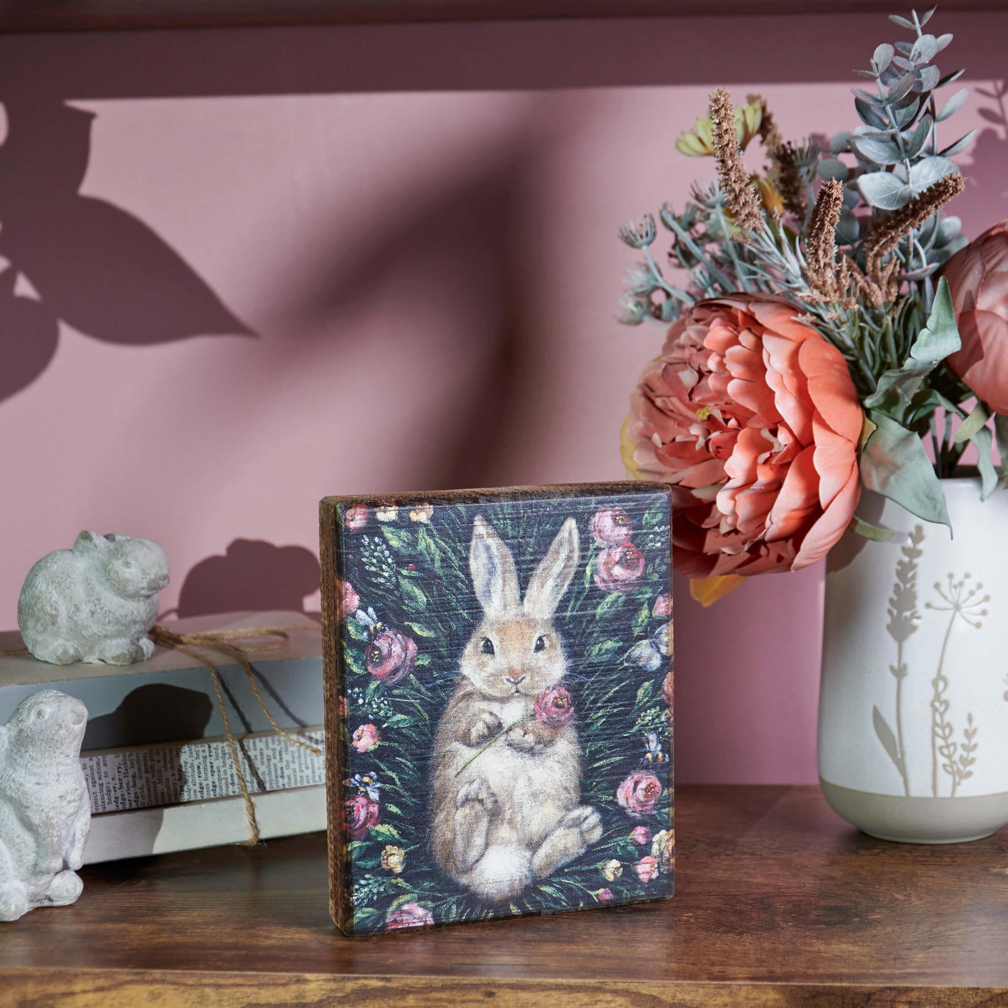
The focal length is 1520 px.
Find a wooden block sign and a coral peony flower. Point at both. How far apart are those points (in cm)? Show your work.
Wooden block sign: at (496, 704), depth ~ 55.6 cm
Coral peony flower: at (750, 437), depth ~ 58.1 cm
Offset in the image plane ~ 13.8 cm
Depth offset = 58.1 - 55.6 = 2.5 cm
Total distance = sqrt(offset in the image plane**2 + depth offset**2) = sqrt(13.8**2 + 2.5**2) = 14.0 cm
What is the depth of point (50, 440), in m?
0.758
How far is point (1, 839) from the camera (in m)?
0.562
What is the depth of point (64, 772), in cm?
57.0
